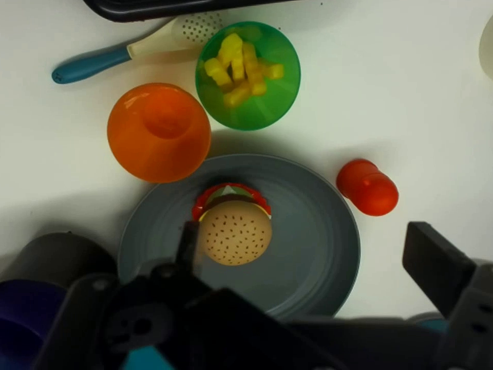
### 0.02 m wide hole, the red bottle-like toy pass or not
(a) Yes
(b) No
b

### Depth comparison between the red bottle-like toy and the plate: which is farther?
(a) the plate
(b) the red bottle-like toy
a

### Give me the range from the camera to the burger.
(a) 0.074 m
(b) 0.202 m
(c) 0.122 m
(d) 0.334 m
d

